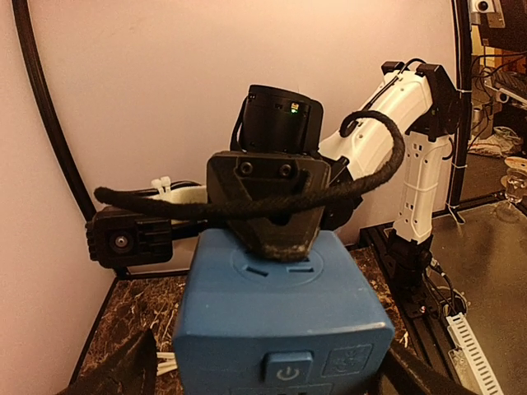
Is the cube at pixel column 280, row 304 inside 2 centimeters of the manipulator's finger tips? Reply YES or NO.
NO
